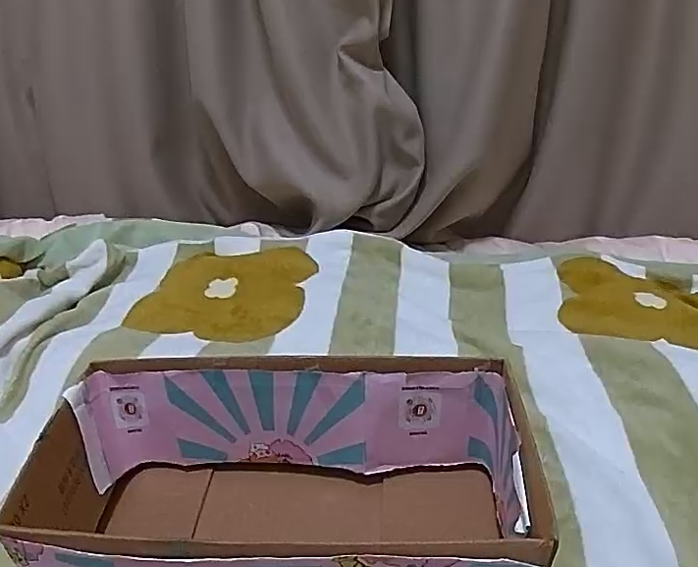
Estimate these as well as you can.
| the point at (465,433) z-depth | 427 millimetres |
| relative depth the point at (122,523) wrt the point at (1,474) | -74 millimetres |
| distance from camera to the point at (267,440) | 445 millimetres |
